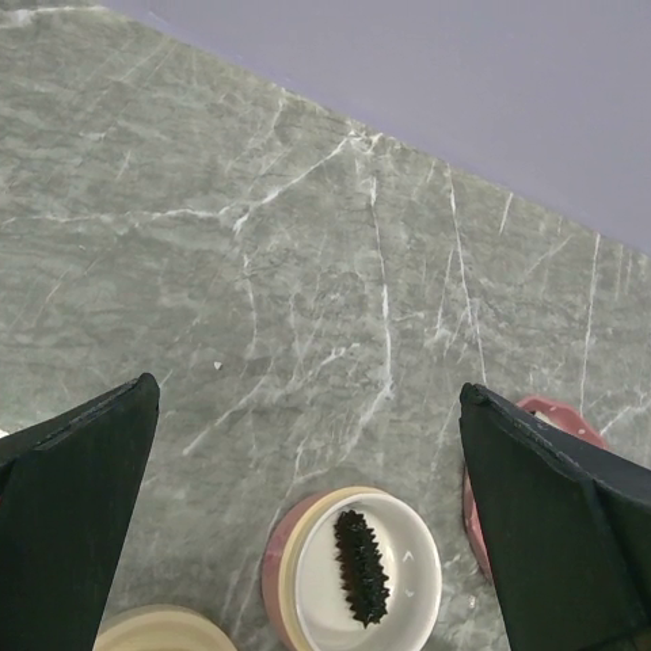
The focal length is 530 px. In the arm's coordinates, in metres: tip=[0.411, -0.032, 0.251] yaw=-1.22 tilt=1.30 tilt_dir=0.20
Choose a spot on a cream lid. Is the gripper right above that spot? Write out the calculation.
Cream lid: at (149, 627)
Spot straight below the gripper: (146, 473)
Gap right in the image ≈ 0.011 m
Gap up in the image ≈ -0.087 m
Image right, in the arm's axes = (cos(yaw), sin(yaw)) = (cos(-1.22), sin(-1.22)) = (0.344, -0.939)
Image up, in the arm's axes = (-sin(yaw), cos(yaw)) = (0.939, 0.344)
Move = gap right × image right + gap up × image up = 0.011 × (0.344, -0.939) + (-0.087) × (0.939, 0.344) = (-0.078, -0.040) m
Goal = tip + move = (0.411, -0.032) + (-0.078, -0.040) = (0.333, -0.072) m
Length of the move = √((-0.078)² + (-0.040)²) = 0.088 m
Lined up (within 0.02 m)? 0.088 ≥ 0.02, so no
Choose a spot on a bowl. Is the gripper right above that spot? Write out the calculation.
Bowl: at (304, 596)
Spot straight below the gripper: (146, 473)
Gap right in the image ≈ 0.109 m
Gap up in the image ≈ -0.073 m
Image right, in the arm's axes = (cos(yaw), sin(yaw)) = (cos(-1.22), sin(-1.22)) = (0.344, -0.939)
Image up, in the arm's axes = (-sin(yaw), cos(yaw)) = (0.939, 0.344)
Move = gap right × image right + gap up × image up = 0.109 × (0.344, -0.939) + (-0.073) × (0.939, 0.344) = (-0.031, -0.127) m
Goal = tip + move = (0.411, -0.032) + (-0.031, -0.127) = (0.380, -0.159) m
Length of the move = √((-0.031)² + (-0.127)²) = 0.131 m
Lined up (within 0.02 m)? 0.131 ≥ 0.02, so no
